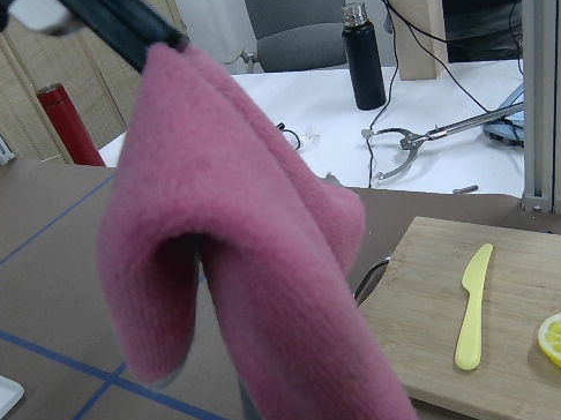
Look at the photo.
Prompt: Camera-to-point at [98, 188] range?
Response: 104.8 centimetres, roughly.

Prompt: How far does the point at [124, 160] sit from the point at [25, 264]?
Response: Around 81.8 centimetres.

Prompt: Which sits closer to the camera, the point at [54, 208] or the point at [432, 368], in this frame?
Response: The point at [432, 368], by the look of it.

